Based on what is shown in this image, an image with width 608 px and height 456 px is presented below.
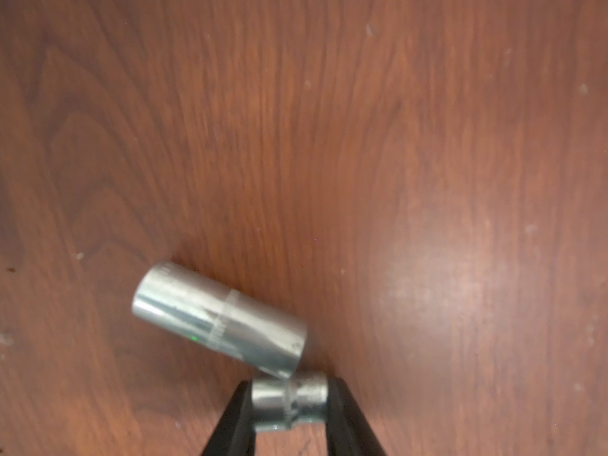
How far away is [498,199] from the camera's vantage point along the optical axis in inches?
3.24

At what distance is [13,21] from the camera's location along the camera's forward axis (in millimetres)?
71

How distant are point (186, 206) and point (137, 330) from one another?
0.05m

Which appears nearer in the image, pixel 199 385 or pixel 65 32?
pixel 65 32

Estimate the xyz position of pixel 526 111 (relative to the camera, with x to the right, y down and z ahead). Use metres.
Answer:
(0.059, -0.029, 0.077)

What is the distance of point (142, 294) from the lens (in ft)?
0.24

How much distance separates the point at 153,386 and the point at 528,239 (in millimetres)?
133

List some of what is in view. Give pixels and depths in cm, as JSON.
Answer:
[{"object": "longer socket", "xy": [218, 319], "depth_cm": 7.6}, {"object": "short silver socket", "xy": [292, 405], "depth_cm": 8.4}]

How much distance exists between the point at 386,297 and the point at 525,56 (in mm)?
71

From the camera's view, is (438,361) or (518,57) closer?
(518,57)

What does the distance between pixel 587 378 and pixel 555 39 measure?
0.10 m

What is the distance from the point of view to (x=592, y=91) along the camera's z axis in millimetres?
75

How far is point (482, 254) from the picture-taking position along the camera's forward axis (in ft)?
0.28

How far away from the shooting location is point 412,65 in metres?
0.07

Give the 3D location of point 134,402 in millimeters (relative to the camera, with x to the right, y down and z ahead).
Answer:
(-64, 61, 101)

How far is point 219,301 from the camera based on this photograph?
0.08 meters

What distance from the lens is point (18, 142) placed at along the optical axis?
7.8 centimetres
